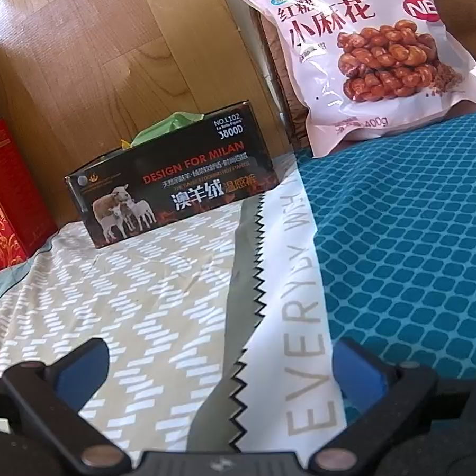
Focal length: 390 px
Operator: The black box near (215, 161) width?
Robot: 3.2 in.
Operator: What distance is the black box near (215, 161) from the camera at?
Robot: 14.2 in.
